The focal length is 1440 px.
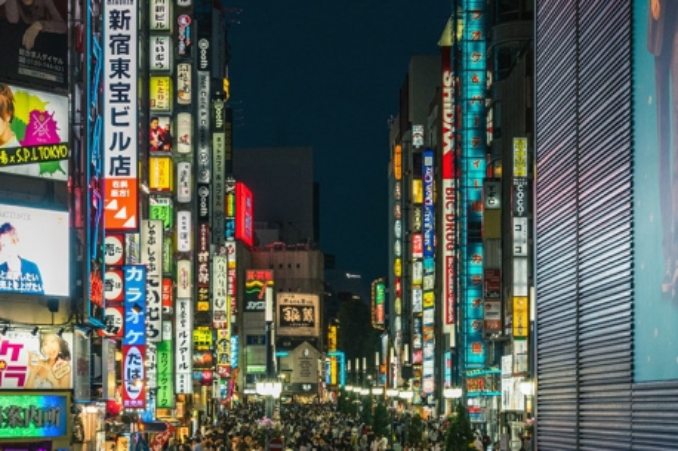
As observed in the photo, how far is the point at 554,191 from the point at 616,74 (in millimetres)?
2662

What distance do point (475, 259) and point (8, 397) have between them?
126ft

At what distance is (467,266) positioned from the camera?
73261mm

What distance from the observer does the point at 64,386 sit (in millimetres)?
39168

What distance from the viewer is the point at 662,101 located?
28.8 feet

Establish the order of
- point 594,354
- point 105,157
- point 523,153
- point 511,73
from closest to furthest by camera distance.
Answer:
1. point 594,354
2. point 105,157
3. point 523,153
4. point 511,73

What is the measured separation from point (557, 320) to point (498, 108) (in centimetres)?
6054

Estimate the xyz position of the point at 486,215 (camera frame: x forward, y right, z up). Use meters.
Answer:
(68.55, 6.98, 0.48)

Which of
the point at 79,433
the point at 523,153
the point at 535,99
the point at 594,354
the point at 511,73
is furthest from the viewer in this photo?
the point at 511,73

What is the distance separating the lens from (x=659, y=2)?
8.90 m

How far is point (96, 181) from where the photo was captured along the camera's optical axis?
1821 inches

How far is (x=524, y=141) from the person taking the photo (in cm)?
5780

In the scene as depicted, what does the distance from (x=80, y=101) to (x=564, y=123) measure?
3360 centimetres

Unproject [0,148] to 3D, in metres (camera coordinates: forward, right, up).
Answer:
(38.14, -9.01, 2.05)

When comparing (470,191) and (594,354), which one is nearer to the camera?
(594,354)

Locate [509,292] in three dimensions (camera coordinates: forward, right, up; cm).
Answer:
(6040, 716, -280)

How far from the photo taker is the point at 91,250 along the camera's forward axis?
1765 inches

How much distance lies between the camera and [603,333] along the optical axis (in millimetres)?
10486

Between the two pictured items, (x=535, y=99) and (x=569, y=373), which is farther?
(x=535, y=99)

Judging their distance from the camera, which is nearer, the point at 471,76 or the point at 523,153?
the point at 523,153

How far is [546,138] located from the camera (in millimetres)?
13133

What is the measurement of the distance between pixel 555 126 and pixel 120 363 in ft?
131

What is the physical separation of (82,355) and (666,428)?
35.3m
